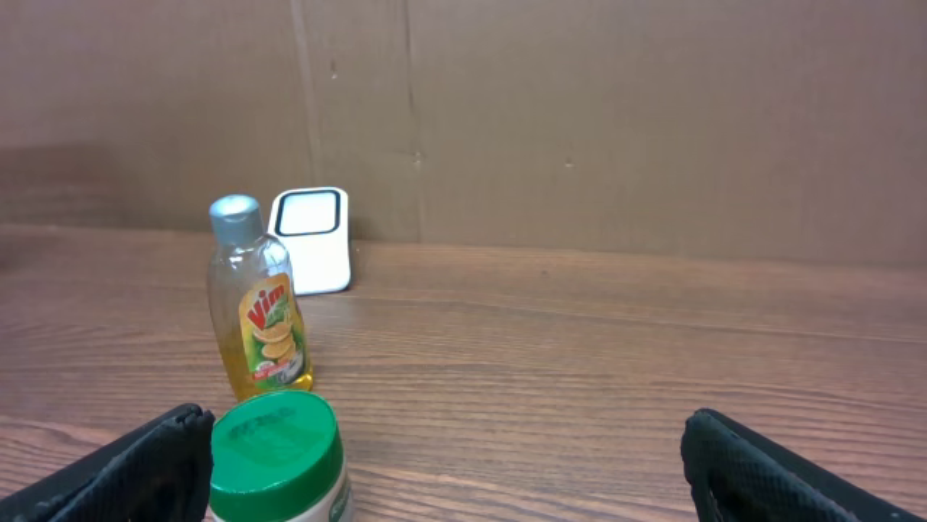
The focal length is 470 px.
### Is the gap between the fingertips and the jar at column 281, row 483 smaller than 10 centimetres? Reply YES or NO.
NO

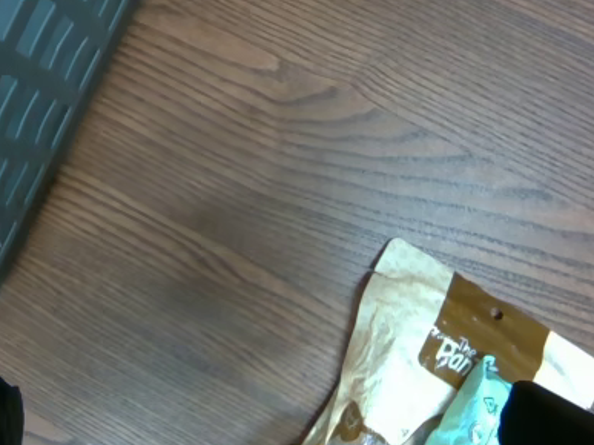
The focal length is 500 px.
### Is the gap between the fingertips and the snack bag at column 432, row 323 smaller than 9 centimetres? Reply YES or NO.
NO

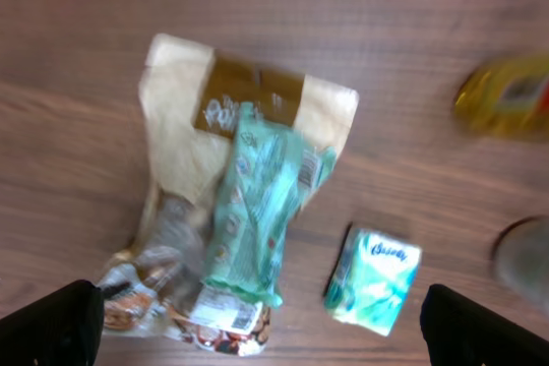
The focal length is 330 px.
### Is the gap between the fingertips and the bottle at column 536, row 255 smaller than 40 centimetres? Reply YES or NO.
YES

